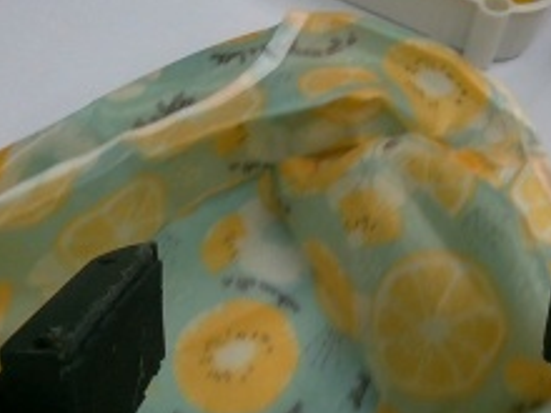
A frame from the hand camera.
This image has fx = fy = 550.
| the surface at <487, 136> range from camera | 9 inches |
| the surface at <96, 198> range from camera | 7 inches |
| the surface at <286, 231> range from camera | 9 inches |
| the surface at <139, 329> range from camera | 3 inches |
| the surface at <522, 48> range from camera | 11 inches |
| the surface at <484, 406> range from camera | 6 inches |
